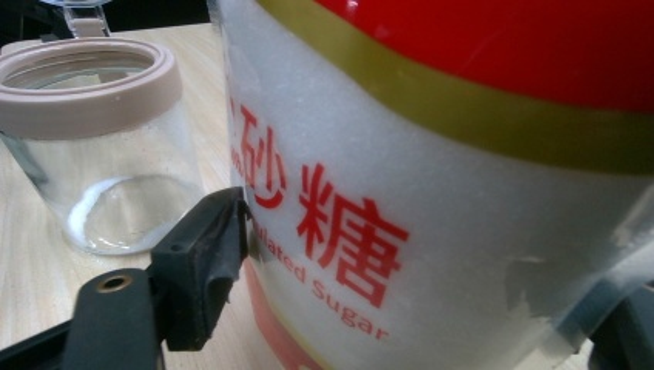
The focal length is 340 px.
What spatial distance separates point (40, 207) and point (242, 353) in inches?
6.63

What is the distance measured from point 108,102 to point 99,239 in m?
0.080

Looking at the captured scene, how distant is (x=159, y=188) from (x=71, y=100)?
2.28 inches

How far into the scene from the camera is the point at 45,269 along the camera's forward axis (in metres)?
0.176

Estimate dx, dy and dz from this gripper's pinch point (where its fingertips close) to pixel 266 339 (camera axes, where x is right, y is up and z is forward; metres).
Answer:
(-0.036, -0.062, 0.036)

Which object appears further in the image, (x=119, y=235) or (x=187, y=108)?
(x=187, y=108)

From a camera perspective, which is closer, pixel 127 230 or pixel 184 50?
pixel 127 230

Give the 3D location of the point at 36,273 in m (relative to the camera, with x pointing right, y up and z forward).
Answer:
(-0.151, -0.046, 0.174)

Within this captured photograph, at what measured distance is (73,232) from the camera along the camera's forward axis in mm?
169

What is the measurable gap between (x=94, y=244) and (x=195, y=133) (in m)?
0.138

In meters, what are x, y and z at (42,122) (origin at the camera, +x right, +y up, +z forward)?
(-0.107, 0.023, 0.125)

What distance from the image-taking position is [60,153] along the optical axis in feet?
0.449

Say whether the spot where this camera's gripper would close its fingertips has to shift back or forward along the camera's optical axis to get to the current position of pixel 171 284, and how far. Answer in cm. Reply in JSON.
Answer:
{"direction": "back", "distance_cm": 4.5}

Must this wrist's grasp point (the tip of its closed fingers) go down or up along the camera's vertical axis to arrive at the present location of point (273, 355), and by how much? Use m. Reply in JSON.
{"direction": "down", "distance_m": 0.069}

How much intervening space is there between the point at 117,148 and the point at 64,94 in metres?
0.028

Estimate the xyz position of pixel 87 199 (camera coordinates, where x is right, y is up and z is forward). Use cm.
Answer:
(-11.2, -0.7, 15.6)

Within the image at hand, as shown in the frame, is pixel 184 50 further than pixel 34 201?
Yes

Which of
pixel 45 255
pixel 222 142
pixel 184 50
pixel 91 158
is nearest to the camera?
pixel 91 158

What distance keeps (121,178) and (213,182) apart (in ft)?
0.279

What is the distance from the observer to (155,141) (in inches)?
6.15

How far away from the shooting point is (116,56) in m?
0.177

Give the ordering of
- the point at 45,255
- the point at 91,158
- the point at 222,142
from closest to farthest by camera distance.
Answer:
the point at 91,158 < the point at 45,255 < the point at 222,142

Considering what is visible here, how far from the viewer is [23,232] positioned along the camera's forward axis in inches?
7.65

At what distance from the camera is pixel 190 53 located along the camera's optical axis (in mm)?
434

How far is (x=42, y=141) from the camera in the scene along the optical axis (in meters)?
0.132

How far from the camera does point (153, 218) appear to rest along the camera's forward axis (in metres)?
0.177

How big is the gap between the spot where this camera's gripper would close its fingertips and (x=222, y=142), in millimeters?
198
